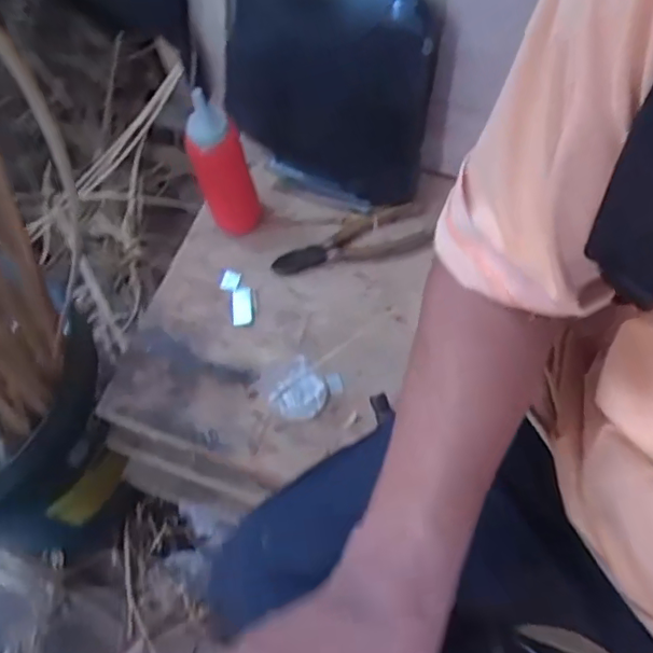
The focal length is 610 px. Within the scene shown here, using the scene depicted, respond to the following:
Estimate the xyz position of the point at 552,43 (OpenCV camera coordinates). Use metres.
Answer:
(0.089, -0.112, 0.242)

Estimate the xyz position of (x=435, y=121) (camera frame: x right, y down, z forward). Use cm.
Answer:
(11.7, -21.9, 65.5)

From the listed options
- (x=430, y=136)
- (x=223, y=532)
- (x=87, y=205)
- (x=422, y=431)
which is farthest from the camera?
(x=87, y=205)

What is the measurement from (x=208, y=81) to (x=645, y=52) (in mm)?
750

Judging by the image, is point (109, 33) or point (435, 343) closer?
point (435, 343)

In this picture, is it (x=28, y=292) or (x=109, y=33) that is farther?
(x=109, y=33)

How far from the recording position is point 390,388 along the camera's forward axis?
0.584 metres

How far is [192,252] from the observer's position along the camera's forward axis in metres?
0.667

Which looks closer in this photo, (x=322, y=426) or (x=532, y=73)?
(x=532, y=73)

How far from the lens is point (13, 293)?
52.0 cm

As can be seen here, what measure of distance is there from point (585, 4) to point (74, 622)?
2.864 ft

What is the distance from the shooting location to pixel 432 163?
2.272 feet

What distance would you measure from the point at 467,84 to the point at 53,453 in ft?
1.807

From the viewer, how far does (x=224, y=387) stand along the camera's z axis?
597 millimetres

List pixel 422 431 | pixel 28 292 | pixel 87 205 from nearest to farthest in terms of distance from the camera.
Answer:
pixel 422 431 → pixel 28 292 → pixel 87 205

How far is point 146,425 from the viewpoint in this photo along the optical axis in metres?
0.598

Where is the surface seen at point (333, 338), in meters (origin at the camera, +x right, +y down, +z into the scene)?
(0.007, 0.012, 0.605)

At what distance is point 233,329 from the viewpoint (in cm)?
62.2

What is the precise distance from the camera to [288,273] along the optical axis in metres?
0.642

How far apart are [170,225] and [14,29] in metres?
0.423

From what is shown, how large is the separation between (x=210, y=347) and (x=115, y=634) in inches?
17.50

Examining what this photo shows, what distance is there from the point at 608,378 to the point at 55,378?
502mm

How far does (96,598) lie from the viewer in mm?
812
